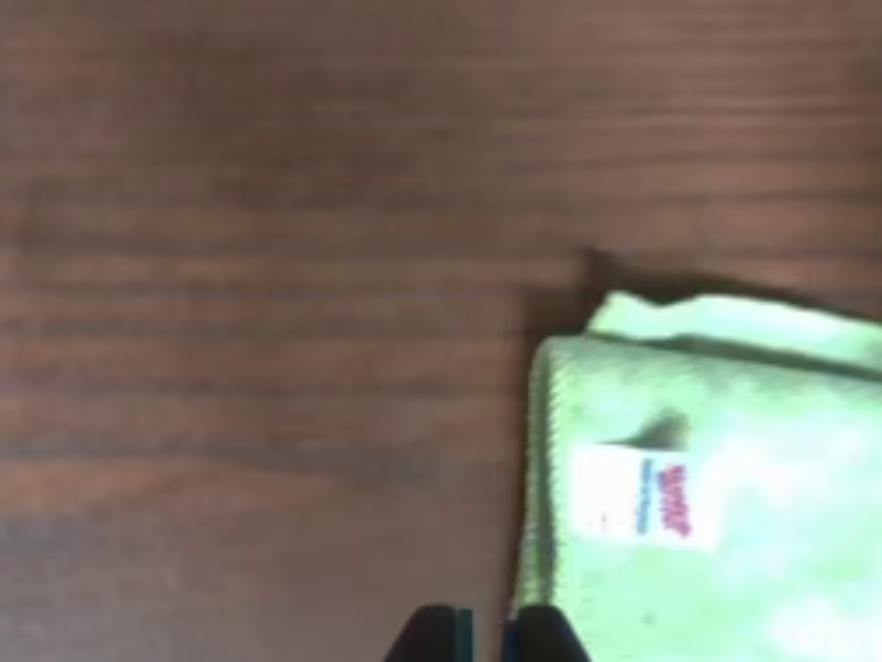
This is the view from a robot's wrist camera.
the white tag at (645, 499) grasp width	2.1 cm
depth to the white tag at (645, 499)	26.4 cm
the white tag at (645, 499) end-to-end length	3.5 cm
